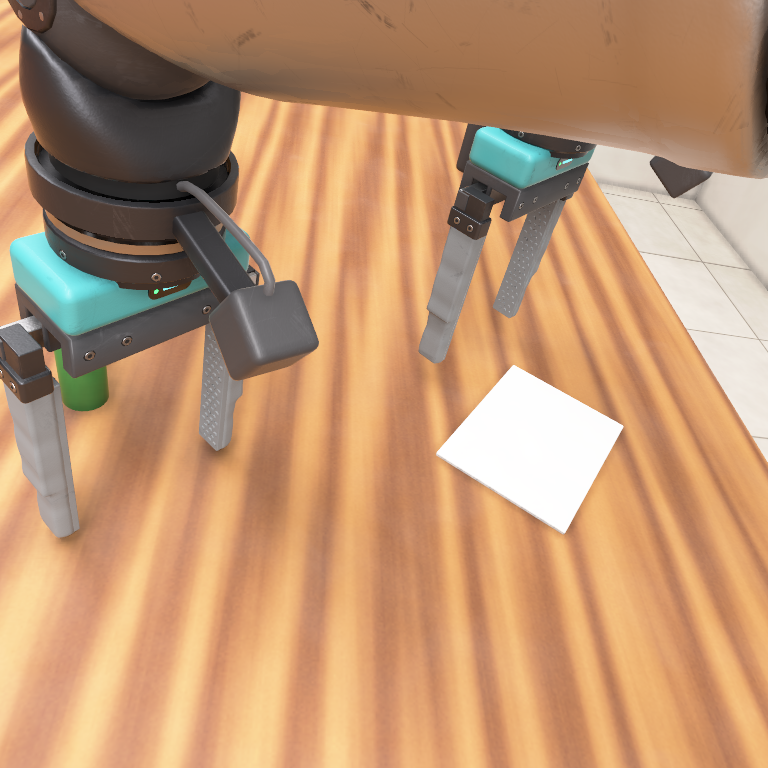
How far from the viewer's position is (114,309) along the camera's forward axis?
0.240 metres

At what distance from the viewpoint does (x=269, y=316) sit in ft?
0.655

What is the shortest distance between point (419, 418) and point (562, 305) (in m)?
0.214

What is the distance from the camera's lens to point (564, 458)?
1.433 feet

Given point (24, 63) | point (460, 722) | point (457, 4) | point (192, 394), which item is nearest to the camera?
point (457, 4)

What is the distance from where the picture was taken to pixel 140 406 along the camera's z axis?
0.399m

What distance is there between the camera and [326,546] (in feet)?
1.163

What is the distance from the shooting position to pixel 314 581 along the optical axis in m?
0.338

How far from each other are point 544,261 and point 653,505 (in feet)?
0.934

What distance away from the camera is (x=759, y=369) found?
2.194 meters

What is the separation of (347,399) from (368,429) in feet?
0.094

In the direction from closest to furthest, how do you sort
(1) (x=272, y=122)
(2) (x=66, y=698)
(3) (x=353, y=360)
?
1. (2) (x=66, y=698)
2. (3) (x=353, y=360)
3. (1) (x=272, y=122)

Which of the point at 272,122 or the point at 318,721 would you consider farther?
the point at 272,122

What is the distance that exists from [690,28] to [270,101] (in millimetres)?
777

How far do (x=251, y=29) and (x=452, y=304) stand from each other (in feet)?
0.930

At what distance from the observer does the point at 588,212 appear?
2.415ft

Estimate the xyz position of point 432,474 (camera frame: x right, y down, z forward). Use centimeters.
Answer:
(3.0, 5.5, 40.7)

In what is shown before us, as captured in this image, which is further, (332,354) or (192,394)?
(332,354)

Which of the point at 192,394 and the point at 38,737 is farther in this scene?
the point at 192,394

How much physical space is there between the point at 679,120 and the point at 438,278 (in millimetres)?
315

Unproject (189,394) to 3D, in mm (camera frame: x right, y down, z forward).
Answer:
(-121, 7, 415)

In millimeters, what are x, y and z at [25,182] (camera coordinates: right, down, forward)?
(-296, -167, 551)

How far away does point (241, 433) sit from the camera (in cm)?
40.0
